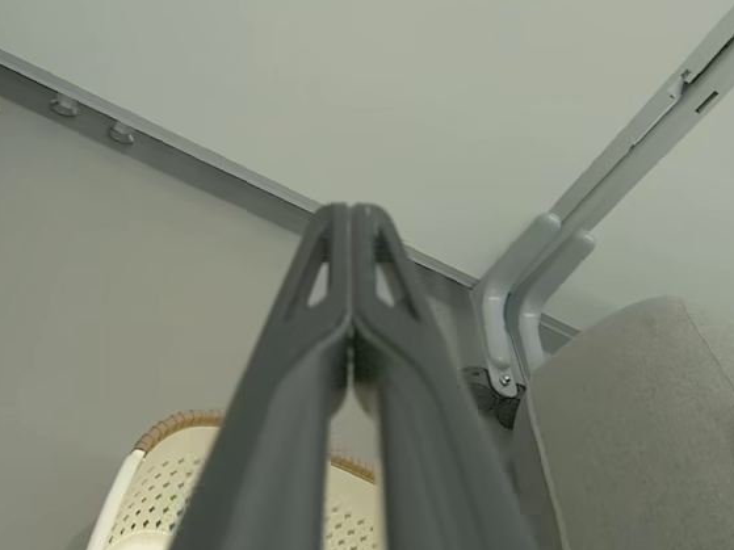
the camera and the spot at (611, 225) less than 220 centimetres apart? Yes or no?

Yes

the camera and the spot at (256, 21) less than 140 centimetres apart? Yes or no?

Yes

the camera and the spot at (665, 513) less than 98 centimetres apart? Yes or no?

Yes

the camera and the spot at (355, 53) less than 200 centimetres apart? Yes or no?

Yes

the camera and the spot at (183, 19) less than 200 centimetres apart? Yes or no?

Yes

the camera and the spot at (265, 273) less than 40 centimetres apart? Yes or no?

No

